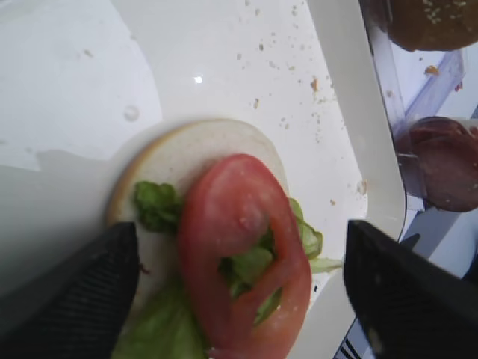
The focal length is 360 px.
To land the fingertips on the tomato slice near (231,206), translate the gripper 0.004 meters to the left, 0.008 meters up and 0.014 meters forward.
